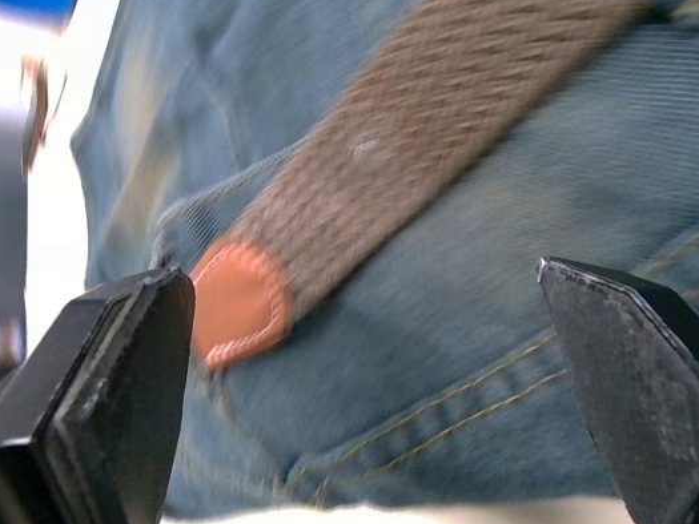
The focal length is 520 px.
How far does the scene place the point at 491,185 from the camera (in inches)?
4.64

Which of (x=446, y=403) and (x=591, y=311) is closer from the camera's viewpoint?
(x=591, y=311)

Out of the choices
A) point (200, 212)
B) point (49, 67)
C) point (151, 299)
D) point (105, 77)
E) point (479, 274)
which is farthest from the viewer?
point (49, 67)

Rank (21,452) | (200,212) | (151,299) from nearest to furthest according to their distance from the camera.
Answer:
1. (21,452)
2. (151,299)
3. (200,212)

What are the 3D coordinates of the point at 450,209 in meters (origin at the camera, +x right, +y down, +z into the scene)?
(0.024, -0.013, 0.124)

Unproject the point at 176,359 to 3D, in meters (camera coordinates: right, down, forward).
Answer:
(-0.029, 0.016, 0.085)

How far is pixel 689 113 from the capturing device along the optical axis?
0.092 m

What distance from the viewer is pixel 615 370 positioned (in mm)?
77

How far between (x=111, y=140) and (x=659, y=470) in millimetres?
369

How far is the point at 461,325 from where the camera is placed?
123mm

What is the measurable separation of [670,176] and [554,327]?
0.119 ft

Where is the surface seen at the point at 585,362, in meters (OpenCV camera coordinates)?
(0.040, 0.017, 0.088)

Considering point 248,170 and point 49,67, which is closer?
point 248,170

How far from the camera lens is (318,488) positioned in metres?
0.153

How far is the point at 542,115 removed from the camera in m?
0.110

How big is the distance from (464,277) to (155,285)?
0.071 meters

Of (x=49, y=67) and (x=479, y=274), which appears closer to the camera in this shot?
(x=479, y=274)

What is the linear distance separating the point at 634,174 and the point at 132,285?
9.3 cm

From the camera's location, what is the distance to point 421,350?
5.08 inches

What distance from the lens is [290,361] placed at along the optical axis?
0.498ft

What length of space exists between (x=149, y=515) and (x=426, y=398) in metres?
0.076

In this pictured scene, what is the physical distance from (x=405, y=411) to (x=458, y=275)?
1.52 inches

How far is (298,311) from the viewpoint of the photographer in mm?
145
